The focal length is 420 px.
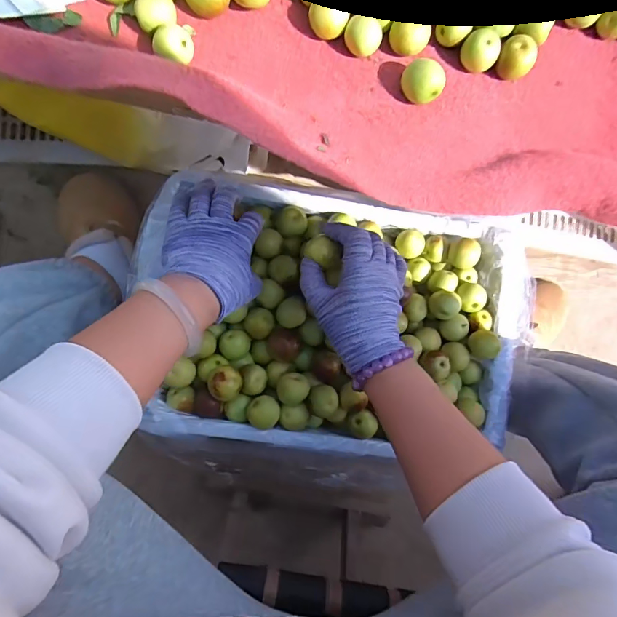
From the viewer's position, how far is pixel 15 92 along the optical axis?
0.474 m

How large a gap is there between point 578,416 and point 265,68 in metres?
0.454

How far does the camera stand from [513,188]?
35.6cm

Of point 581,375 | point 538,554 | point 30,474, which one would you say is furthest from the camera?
point 581,375

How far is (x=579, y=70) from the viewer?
1.295 ft

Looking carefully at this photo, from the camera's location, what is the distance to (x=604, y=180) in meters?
0.351

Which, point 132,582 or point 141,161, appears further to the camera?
point 141,161

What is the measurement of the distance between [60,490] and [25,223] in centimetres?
62.3

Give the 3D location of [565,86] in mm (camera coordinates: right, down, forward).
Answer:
(240, -207, 392)

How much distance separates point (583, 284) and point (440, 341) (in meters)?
0.435

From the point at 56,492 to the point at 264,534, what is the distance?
1.808ft

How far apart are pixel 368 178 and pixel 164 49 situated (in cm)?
19.0

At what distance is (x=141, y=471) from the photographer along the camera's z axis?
0.626 m

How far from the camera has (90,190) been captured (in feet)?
2.103

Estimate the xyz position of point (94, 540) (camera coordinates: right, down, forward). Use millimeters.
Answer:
(-159, 172, 312)

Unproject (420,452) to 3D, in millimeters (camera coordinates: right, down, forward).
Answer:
(88, 114, 332)

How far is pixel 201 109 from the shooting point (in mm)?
307

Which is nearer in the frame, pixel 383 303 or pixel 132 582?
pixel 132 582

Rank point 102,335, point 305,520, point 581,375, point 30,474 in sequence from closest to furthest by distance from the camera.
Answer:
point 30,474, point 102,335, point 581,375, point 305,520

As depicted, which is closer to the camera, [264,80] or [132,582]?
[132,582]

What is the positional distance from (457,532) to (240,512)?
0.415 metres

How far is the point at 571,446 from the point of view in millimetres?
429

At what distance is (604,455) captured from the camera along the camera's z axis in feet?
1.294
